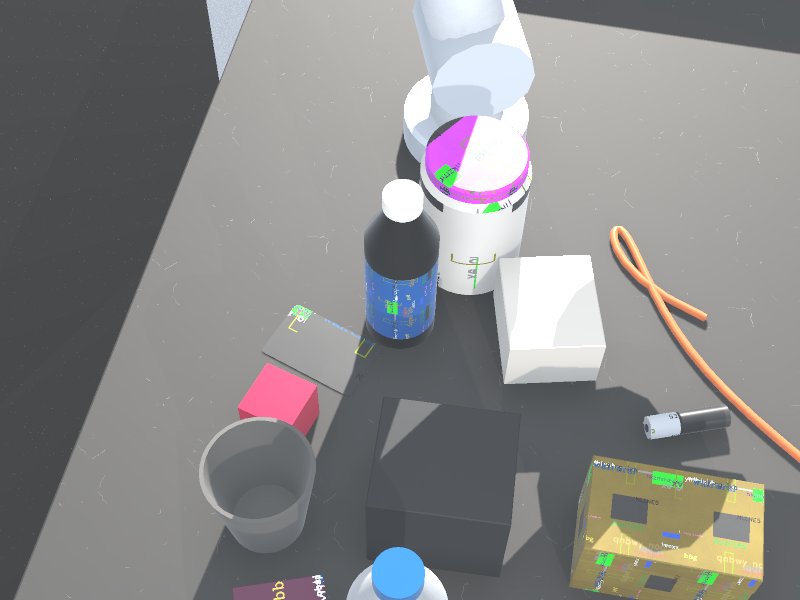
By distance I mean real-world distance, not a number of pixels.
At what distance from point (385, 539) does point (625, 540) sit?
0.545 ft

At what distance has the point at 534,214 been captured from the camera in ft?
3.41

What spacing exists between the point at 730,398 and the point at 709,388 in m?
0.02

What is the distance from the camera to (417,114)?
1058mm

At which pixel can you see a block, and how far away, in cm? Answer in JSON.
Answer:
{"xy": [281, 399], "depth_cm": 88.2}

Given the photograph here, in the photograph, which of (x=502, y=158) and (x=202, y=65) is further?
(x=202, y=65)

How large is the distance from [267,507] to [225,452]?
6.8cm

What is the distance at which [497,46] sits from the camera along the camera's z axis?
938 mm

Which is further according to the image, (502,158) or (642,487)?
(502,158)

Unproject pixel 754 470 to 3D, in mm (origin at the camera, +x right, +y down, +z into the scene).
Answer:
(275, 132, 902)

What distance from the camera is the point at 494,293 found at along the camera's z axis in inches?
38.62

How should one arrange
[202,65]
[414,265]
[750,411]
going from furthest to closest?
[202,65] > [750,411] > [414,265]

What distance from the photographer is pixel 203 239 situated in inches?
40.14

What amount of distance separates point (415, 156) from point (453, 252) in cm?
16.2

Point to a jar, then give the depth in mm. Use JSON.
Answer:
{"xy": [475, 198], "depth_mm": 881}

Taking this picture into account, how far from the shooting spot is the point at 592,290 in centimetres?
92.8

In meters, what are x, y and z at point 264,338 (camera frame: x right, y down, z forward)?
(-0.112, 0.032, 0.963)

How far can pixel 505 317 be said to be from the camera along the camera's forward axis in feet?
3.00

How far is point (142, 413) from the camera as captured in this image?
923mm
